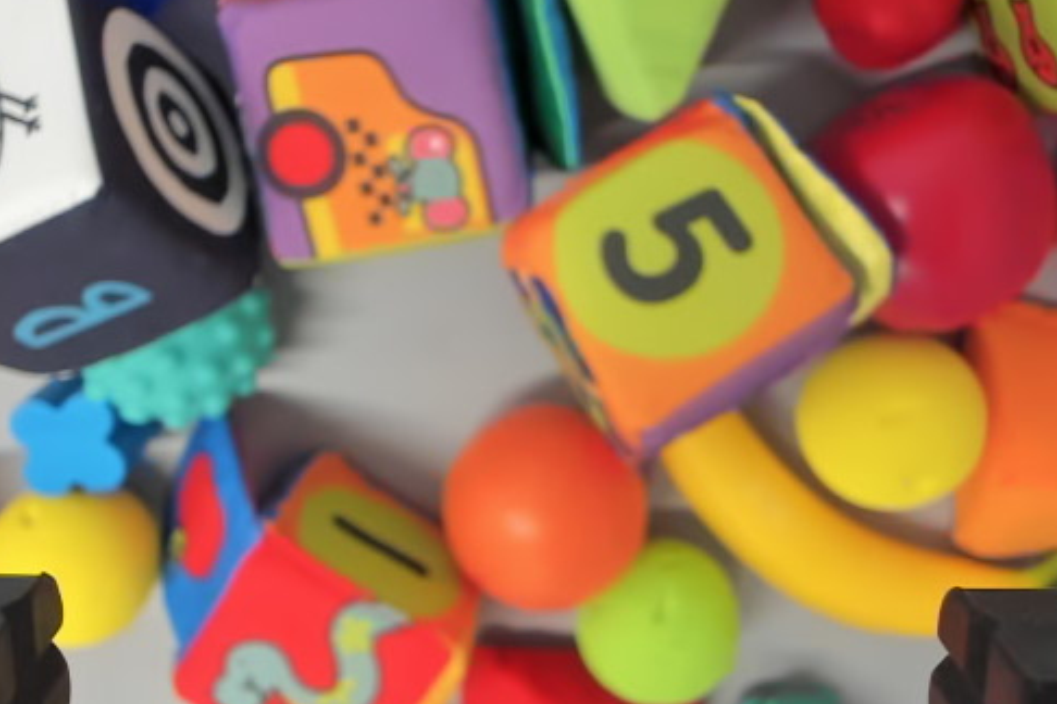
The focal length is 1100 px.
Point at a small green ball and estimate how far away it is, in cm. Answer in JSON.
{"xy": [668, 622], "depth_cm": 38.7}
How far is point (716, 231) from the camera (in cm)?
30.9
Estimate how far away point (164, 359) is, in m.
0.35
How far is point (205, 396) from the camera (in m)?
0.37
